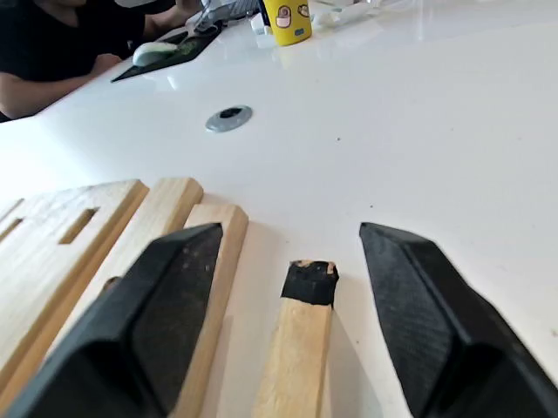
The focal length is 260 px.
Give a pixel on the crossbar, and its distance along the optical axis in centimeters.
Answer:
(306, 348), 11.0 centimeters

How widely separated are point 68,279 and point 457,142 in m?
0.27

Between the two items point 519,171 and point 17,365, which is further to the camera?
point 519,171

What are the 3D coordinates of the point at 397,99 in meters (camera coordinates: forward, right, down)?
(0.249, 0.106, -0.114)

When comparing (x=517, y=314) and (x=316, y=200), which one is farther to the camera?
(x=316, y=200)

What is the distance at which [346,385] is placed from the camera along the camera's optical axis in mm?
108

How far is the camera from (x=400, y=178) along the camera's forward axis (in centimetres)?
17.9

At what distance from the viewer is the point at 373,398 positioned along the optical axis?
103mm

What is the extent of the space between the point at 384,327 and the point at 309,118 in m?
0.23

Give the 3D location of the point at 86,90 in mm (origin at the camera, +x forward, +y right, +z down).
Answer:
(624, -466, -311)

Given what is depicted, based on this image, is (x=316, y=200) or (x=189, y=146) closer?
(x=316, y=200)

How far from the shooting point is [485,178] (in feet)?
0.53

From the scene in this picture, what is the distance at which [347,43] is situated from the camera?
15.32 inches

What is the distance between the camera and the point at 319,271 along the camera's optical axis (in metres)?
0.13

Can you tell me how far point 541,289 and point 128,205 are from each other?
0.24 m

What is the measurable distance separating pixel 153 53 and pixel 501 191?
0.78 meters

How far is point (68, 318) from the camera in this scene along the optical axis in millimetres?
138

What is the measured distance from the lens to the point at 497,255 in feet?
0.42
